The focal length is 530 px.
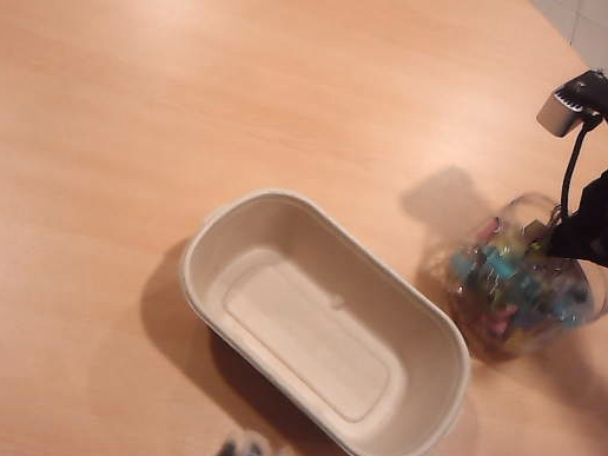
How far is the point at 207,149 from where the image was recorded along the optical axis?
42.8 centimetres

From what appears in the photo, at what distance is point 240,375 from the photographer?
345 millimetres

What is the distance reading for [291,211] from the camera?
0.37 m

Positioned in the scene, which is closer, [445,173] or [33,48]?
[33,48]

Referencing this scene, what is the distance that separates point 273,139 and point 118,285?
0.591 ft

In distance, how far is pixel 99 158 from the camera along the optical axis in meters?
0.40

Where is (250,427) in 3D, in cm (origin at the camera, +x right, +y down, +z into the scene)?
(-3.4, 12.5, 33.0)

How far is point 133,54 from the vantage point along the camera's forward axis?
455 millimetres

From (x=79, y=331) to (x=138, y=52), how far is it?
0.25 meters

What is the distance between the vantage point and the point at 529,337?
1.289 feet

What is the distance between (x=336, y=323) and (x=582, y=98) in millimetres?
218

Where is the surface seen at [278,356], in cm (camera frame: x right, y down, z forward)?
(-1.7, 8.6, 35.3)

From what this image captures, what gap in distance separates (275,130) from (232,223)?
0.13 metres

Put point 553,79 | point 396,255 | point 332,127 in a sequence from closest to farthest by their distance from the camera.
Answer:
point 396,255 → point 332,127 → point 553,79

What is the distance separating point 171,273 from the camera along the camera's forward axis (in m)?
0.37

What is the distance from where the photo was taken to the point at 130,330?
339mm

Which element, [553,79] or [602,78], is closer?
[602,78]

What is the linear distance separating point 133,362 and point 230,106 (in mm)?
231

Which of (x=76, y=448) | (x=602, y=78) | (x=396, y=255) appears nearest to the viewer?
(x=76, y=448)

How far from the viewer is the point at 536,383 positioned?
15.97 inches

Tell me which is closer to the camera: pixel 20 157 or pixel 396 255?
pixel 20 157

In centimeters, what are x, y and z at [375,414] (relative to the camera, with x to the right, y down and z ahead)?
(4.7, 12.4, 35.3)

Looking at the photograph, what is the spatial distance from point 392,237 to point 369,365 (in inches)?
4.49
